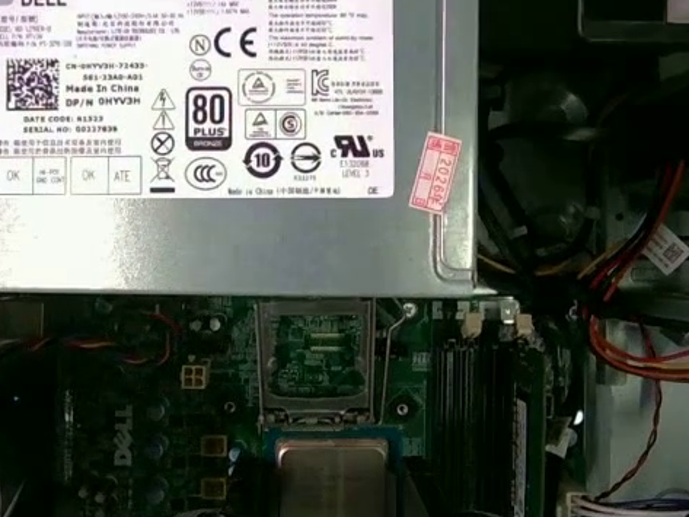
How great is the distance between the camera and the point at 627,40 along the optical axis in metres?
0.117

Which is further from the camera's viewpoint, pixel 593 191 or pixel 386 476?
pixel 593 191

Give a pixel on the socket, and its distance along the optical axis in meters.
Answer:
[315, 358], 0.251 meters

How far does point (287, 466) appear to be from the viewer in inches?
5.95

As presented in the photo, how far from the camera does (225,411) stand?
24.8cm

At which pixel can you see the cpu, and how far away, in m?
(332, 495), 0.152 m

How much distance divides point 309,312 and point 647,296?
0.453 feet

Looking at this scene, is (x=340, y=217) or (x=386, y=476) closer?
(x=340, y=217)

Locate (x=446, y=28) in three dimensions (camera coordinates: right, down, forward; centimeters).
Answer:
(2.0, -4.4, 11.2)

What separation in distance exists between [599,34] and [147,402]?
21.6 cm

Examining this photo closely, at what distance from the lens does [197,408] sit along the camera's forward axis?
247 mm

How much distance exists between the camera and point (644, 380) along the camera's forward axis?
27.7cm

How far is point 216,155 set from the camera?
0.108 meters

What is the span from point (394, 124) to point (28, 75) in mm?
71

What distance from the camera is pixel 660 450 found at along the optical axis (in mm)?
274

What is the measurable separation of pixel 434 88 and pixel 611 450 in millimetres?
227

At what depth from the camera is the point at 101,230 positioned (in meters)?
0.107

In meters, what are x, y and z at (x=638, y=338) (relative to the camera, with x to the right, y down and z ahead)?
(0.133, 0.036, 0.271)

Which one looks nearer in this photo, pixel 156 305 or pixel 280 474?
pixel 280 474
